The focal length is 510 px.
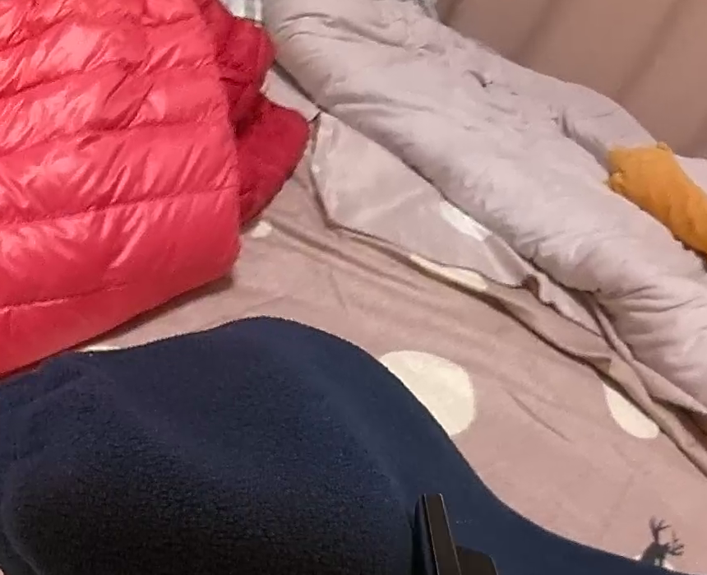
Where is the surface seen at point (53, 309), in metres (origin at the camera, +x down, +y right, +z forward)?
(0.004, -0.144, 0.214)

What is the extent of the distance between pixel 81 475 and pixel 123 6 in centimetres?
28.7

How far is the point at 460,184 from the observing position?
51.0 cm

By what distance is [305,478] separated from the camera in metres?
0.089

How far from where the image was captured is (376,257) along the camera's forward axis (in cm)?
39.0

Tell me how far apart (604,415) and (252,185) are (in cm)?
31.0

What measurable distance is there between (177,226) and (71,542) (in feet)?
0.696

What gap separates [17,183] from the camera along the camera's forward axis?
199mm

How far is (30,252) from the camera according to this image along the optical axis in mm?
201

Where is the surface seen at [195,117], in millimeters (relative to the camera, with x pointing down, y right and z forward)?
(-100, -90, 272)

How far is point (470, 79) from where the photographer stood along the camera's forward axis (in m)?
0.749

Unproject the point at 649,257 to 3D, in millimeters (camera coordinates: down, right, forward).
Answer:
(-40, 285, 436)

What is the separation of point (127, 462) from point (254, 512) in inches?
0.91

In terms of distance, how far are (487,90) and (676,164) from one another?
1.012 feet

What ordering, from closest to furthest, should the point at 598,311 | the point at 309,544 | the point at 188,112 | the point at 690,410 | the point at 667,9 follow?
the point at 309,544 → the point at 188,112 → the point at 690,410 → the point at 598,311 → the point at 667,9

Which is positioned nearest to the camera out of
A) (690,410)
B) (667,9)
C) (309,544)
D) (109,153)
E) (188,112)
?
(309,544)

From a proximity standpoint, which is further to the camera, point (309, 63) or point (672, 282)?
point (309, 63)

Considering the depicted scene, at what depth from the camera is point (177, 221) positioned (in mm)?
258

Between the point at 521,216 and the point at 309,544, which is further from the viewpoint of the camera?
the point at 521,216

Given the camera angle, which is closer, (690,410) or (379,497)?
(379,497)

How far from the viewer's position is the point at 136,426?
83 mm

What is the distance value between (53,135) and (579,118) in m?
0.859

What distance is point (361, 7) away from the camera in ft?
2.259
